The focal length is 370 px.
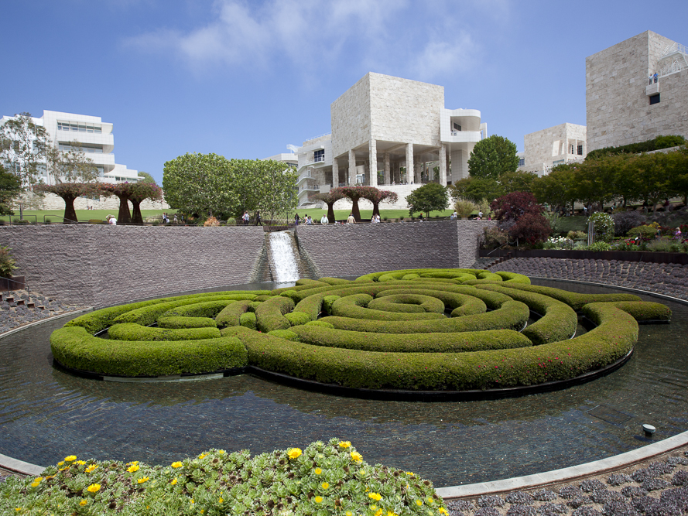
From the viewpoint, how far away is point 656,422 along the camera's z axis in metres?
6.73

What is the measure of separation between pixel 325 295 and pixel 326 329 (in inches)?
206

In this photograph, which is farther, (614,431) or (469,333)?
(469,333)

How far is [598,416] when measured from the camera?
7.03 meters

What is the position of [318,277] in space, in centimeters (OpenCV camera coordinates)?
(-206, 157, 3018)

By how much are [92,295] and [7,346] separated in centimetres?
733

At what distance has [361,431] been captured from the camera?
682 cm

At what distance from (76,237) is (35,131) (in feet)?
166

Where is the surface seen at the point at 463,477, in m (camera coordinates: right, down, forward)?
(1.73, 3.19, 5.41)

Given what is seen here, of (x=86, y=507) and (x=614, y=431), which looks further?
(x=614, y=431)

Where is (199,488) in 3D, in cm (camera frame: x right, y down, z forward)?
(-155, 246, 398)

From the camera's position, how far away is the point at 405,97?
6259 cm

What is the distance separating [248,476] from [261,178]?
41444mm

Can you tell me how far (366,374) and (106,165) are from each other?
7846 centimetres

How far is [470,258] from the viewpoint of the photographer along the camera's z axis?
31.7 m

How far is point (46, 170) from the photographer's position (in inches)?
2386

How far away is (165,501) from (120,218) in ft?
89.8

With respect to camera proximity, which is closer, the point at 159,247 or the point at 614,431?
the point at 614,431

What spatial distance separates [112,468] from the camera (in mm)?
4699

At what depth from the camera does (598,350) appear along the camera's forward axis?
28.7 feet

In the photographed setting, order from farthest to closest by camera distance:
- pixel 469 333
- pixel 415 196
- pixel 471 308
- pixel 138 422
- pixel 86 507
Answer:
pixel 415 196 → pixel 471 308 → pixel 469 333 → pixel 138 422 → pixel 86 507

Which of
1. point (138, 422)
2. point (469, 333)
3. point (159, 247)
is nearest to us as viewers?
point (138, 422)

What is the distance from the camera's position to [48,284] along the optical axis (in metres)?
19.1
